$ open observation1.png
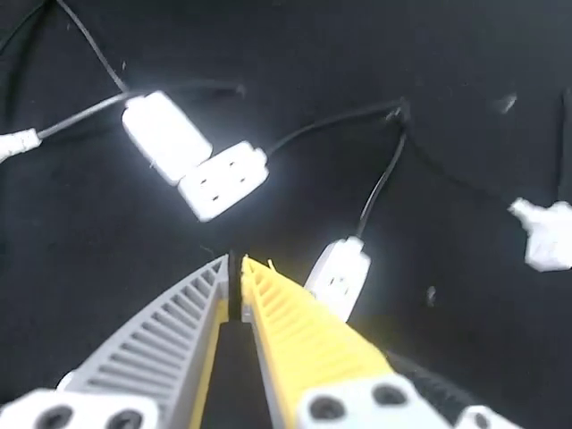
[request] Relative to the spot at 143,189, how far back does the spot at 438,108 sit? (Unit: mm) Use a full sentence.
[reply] Compared with the spot at 143,189, the spot at 438,108 is farther from the lens by 91 millimetres.
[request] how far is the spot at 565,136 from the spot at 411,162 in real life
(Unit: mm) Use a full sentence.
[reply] A straight line from the spot at 411,162 to the spot at 565,136 would be 179 millimetres long.
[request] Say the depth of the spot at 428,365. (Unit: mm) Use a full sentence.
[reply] The distance from the camera to the spot at 428,365 is 289 millimetres.
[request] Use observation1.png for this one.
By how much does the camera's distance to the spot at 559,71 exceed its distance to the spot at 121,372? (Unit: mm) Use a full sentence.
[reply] The depth of the spot at 559,71 exceeds that of the spot at 121,372 by 316 millimetres.
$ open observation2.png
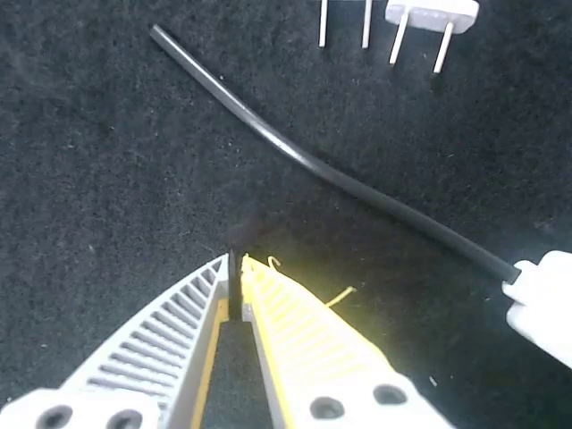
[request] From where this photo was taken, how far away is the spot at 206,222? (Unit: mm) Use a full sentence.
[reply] The distance from the camera to the spot at 206,222 comes out to 126 millimetres.
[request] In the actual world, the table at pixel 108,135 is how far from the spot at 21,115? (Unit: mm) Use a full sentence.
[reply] distance from the table at pixel 108,135 to the spot at 21,115 is roughly 28 millimetres
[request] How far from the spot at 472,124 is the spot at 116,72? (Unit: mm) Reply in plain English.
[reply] Straight-line distance, the spot at 116,72 to the spot at 472,124: 110 millimetres.
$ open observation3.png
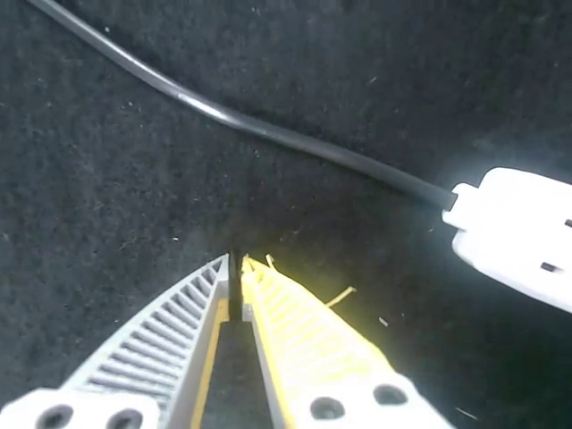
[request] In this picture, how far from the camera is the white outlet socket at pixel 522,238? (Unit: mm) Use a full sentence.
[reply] The distance between the lens and the white outlet socket at pixel 522,238 is 99 millimetres.
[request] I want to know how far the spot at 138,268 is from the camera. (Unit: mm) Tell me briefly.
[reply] The spot at 138,268 sits 121 millimetres from the camera.
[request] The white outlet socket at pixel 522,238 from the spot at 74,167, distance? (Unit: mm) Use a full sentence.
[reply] The segment joining the white outlet socket at pixel 522,238 and the spot at 74,167 has a length of 121 millimetres.
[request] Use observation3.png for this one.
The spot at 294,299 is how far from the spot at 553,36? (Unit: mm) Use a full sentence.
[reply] From the spot at 553,36 to the spot at 294,299 it is 99 millimetres.
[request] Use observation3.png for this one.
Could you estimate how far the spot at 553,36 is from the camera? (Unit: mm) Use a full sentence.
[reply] The distance from the camera to the spot at 553,36 is 109 millimetres.
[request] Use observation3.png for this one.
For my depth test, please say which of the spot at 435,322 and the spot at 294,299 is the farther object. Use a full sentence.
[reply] For the spot at 435,322 versus the spot at 294,299, the deeper object is the spot at 435,322.
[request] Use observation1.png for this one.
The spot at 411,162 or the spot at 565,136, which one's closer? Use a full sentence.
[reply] Between the spot at 565,136 and the spot at 411,162, the one closer to the camera is the spot at 411,162.
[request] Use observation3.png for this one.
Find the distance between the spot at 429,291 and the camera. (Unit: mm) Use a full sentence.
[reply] The distance from the camera to the spot at 429,291 is 119 millimetres.
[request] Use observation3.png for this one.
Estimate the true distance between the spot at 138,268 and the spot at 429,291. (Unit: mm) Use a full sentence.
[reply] A straight line from the spot at 138,268 to the spot at 429,291 would be 86 millimetres long.
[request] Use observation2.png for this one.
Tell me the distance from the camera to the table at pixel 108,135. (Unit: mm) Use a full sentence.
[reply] The picture puts the table at pixel 108,135 at a depth of 127 millimetres.
